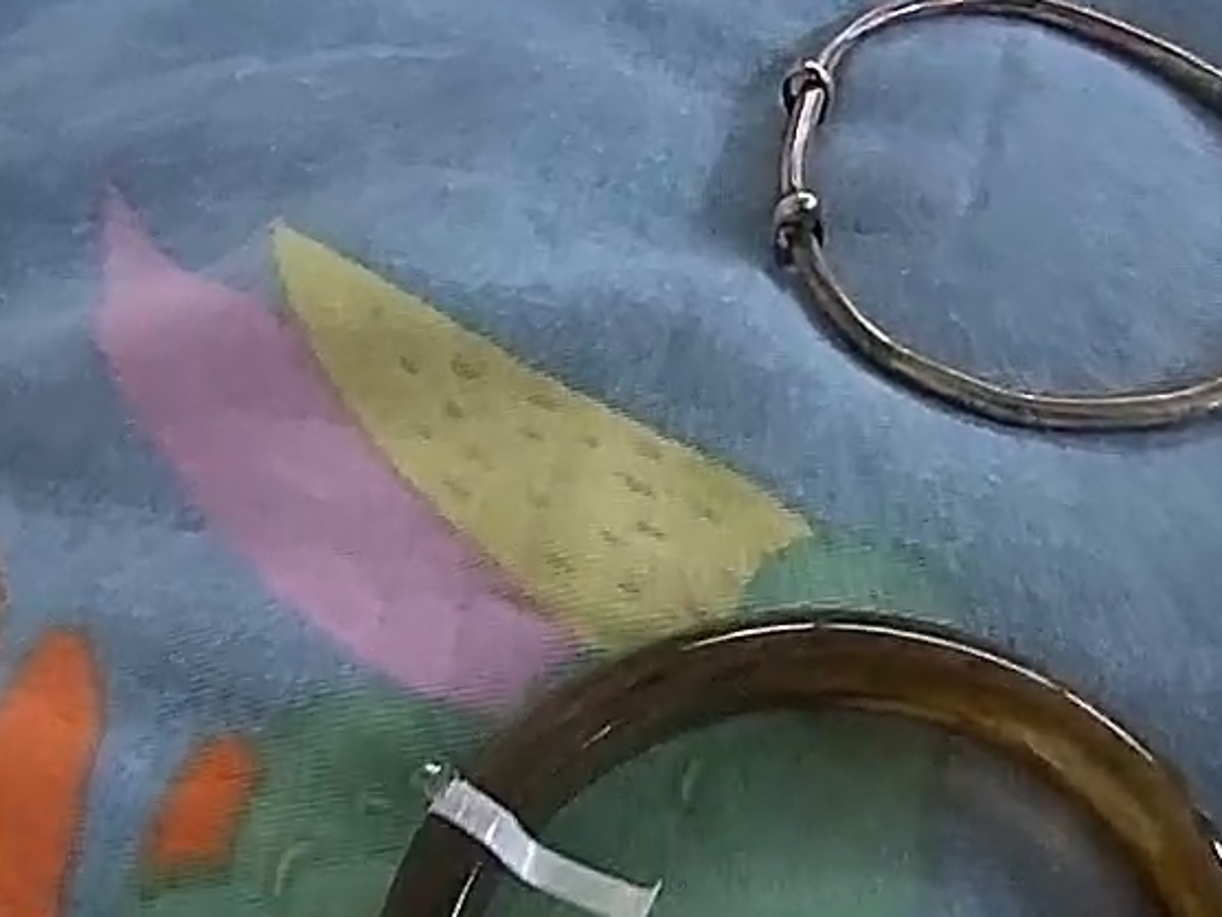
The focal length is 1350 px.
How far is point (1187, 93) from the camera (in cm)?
15.5
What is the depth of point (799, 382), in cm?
13.3
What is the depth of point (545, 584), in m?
0.122
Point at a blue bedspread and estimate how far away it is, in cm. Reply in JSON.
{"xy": [18, 262], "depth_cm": 14.3}
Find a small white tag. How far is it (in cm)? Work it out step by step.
Position in the image: (457, 797)
Opposite edges: (429, 795), (646, 916)
Size in the image = sqrt((646 - 429)**2 + (916 - 795)**2) = 248 px
True size ~ 2.1 cm
Depth = focal length * true size / size in the image = 1350 * 2.1 / 248 = 11.4 cm
